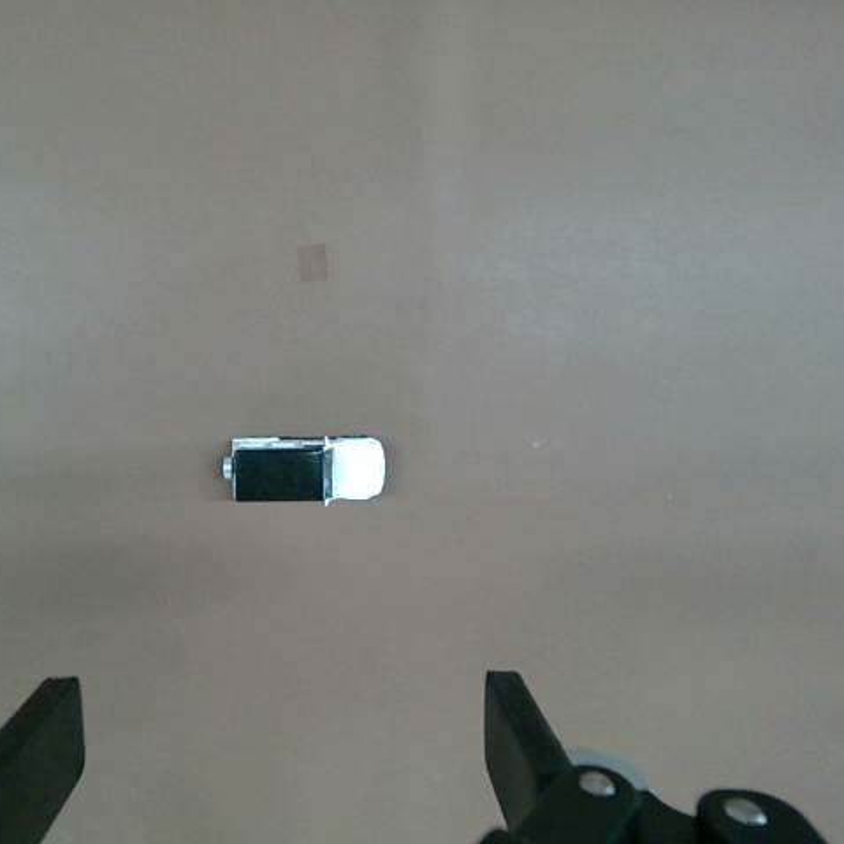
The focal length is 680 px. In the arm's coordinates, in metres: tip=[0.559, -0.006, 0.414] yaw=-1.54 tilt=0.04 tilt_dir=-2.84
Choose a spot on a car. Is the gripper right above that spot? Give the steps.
Car: at (327, 470)
Where the gripper would land: (313, 449)
Gap right in the image: about 0.011 m
Gap up in the image: about -0.017 m
Image right, in the arm's axes = (cos(yaw), sin(yaw)) = (cos(-1.54), sin(-1.54)) = (0.031, -1.000)
Image up, in the arm's axes = (-sin(yaw), cos(yaw)) = (1.000, 0.031)
Move = gap right * image right + gap up * image up = 0.011 * (0.031, -1.000) + (-0.017) * (1.000, 0.031) = (-0.017, -0.012) m
Target = tip + move = (0.559, -0.006) + (-0.017, -0.012) = (0.542, -0.018) m
Length of the move = sqrt((-0.017)^2 + (-0.012)^2) = 0.021 m
Lined up (within 0.02 m)? 0.021 >= 0.02, so no
